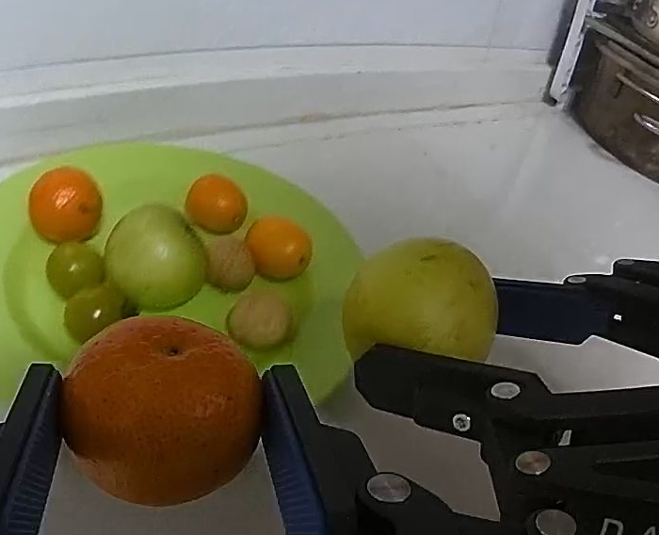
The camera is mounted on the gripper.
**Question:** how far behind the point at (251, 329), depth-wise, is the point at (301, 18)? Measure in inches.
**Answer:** 6.7

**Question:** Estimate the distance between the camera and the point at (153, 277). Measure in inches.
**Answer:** 9.9

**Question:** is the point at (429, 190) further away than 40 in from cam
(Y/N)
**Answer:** N

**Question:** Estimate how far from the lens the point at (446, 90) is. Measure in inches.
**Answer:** 22.3

